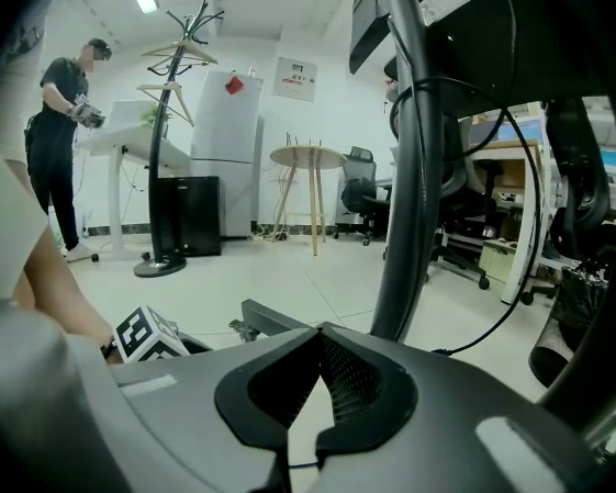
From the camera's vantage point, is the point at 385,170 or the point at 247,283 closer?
the point at 247,283

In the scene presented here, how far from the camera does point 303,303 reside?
0.551 metres

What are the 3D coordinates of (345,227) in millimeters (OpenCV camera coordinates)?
(529, -268, 2295)

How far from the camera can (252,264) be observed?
900 mm

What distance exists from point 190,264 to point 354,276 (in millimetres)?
887

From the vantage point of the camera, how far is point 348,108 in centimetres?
169.0

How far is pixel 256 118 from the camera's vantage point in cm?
119.7

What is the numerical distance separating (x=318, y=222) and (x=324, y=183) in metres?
0.469

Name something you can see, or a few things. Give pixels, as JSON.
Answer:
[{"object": "coat rack", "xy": [156, 152]}, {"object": "person", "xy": [59, 114]}]

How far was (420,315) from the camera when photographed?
46.2cm

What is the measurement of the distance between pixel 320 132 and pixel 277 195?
35.49 inches

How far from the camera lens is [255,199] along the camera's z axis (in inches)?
66.66

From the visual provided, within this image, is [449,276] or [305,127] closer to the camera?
[449,276]

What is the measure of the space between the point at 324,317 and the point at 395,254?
379 millimetres

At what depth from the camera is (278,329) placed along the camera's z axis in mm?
287

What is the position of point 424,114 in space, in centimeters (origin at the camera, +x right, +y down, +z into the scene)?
(11.7, -13.7, 11.9)

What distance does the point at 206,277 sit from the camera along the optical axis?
0.682 meters

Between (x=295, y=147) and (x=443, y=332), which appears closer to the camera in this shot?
(x=443, y=332)
